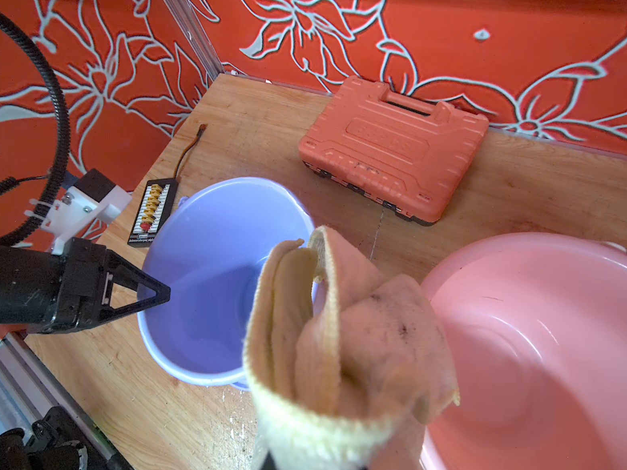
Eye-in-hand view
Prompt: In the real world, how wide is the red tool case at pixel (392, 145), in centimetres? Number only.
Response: 26.6

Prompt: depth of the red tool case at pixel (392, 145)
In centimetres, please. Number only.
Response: 44.6

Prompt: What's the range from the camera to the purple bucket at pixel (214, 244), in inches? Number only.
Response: 15.1

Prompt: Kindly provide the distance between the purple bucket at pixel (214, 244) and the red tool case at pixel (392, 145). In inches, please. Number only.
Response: 12.5

